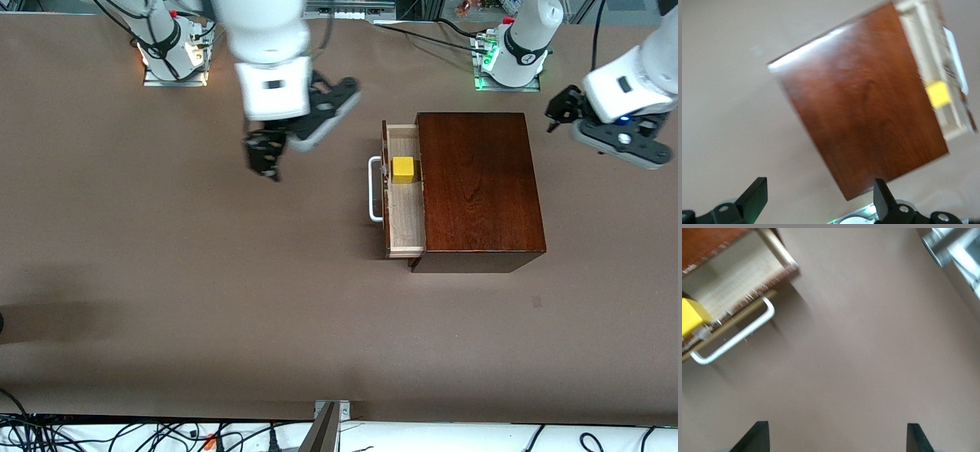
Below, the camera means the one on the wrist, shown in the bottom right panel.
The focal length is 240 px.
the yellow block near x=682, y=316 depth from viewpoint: 39.1 centimeters
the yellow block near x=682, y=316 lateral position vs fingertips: left by 27.8 centimeters
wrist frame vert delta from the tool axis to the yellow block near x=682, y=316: up by 7.9 centimeters
